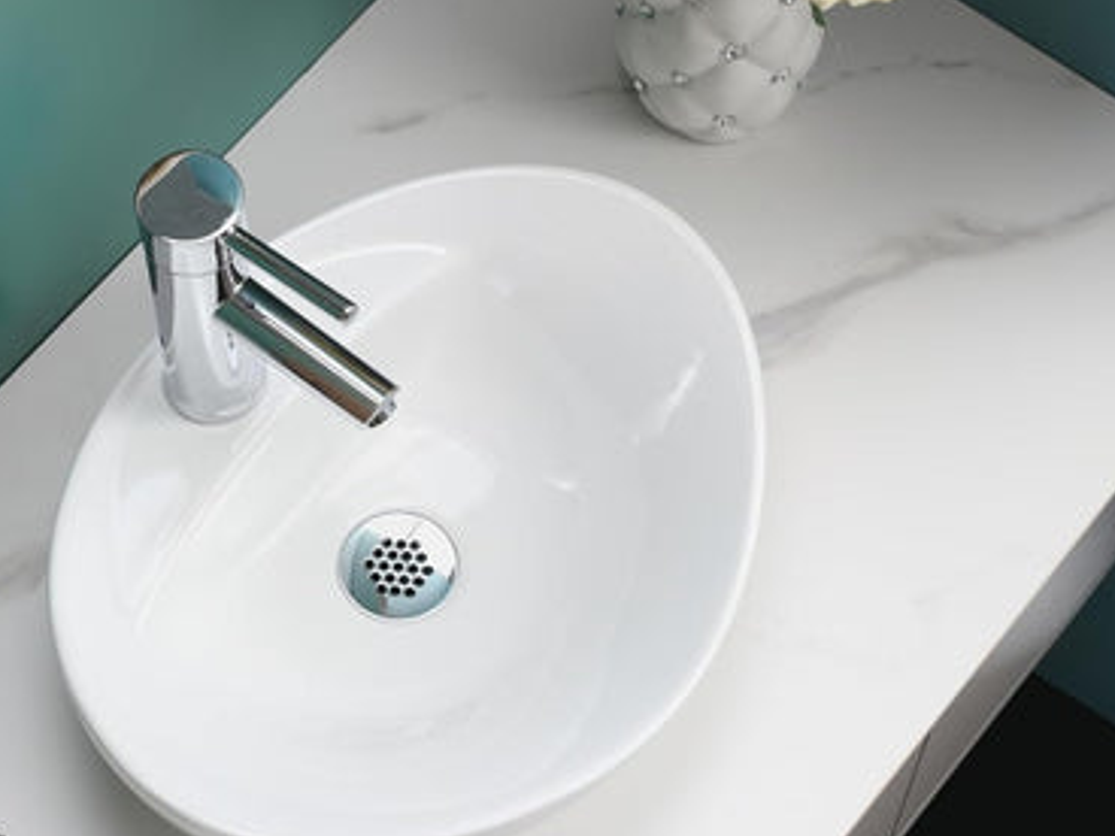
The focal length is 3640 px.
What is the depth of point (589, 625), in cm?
192.9
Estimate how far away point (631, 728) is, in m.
1.82
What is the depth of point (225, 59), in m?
2.11
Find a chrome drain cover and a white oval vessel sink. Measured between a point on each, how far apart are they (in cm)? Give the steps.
Chrome drain cover: pixel (398, 564), depth ≈ 197.3 cm
White oval vessel sink: pixel (465, 489), depth ≈ 200.5 cm
Offset in the image plane ≈ 5.4 cm
Depth offset = 200.5 - 197.3 = 3.2 cm
Total distance = sqrt(offset in the image plane^2 + depth offset^2) = sqrt(5.4^2 + 3.2^2) = 6.3 cm
